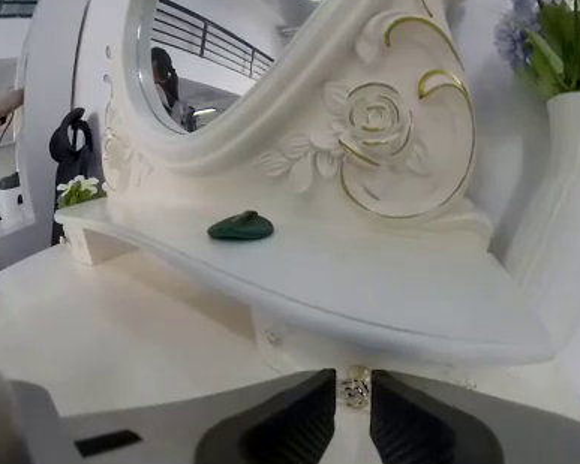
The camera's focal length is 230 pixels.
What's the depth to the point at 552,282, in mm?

91 millimeters

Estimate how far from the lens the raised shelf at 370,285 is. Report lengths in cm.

11.7 centimeters

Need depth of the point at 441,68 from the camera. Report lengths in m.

0.139 meters

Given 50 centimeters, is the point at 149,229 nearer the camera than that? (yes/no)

Yes

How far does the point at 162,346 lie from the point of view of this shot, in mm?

203 millimeters

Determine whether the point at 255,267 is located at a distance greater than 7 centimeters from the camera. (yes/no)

Yes

